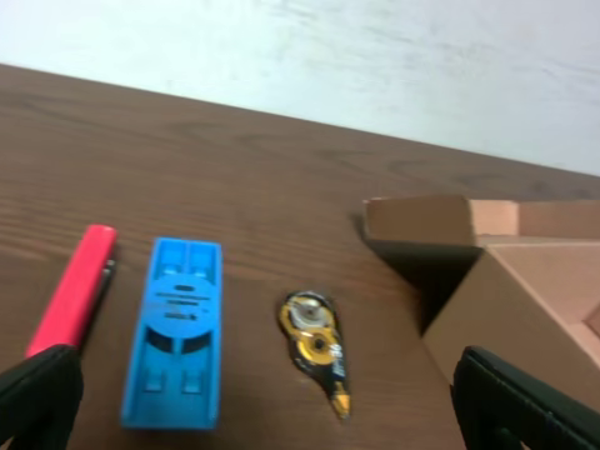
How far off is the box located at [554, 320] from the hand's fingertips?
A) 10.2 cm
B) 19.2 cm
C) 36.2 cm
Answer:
B)
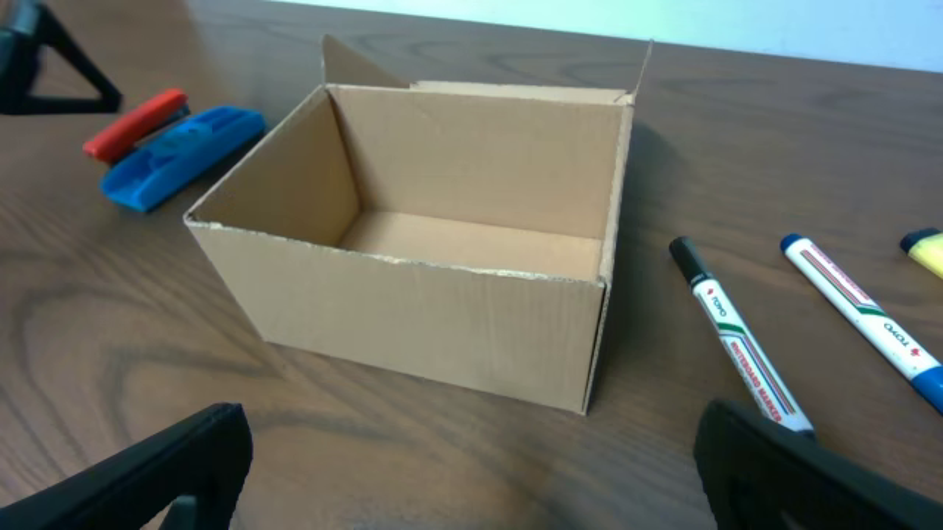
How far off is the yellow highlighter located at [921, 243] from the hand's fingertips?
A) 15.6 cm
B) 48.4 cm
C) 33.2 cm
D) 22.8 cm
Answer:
C)
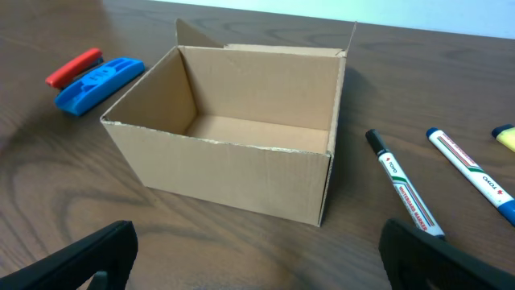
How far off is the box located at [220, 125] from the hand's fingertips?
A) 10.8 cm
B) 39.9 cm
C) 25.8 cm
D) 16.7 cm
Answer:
C)
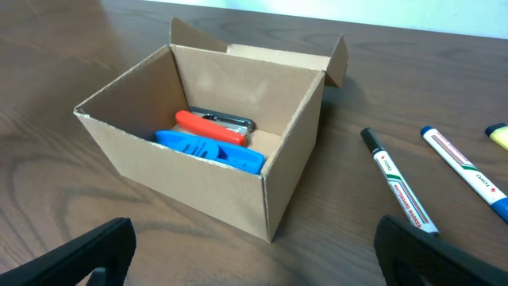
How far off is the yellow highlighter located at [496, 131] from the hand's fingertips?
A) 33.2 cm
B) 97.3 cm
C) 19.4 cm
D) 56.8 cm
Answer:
A)
